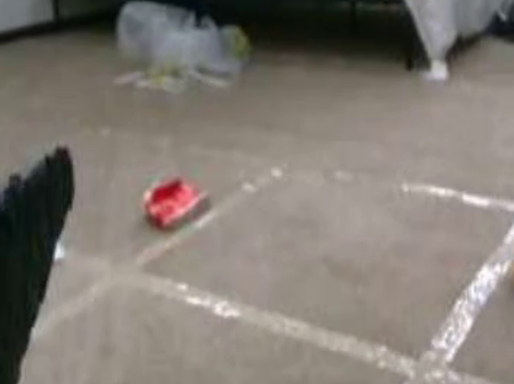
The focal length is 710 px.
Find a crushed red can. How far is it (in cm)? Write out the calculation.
Position in the image: (176, 202)
Edge pixels: (148, 216), (198, 190)
Apparent size = √((198 − 148)² + (216 − 190)²) = 56 px
Physical size ≈ 12.8 cm
Distance = focal length × physical size / apparent size = 710 × 12.8 / 56 = 162.3 cm
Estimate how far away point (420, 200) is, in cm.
157.0
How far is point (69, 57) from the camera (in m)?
2.992
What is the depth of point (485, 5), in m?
3.048
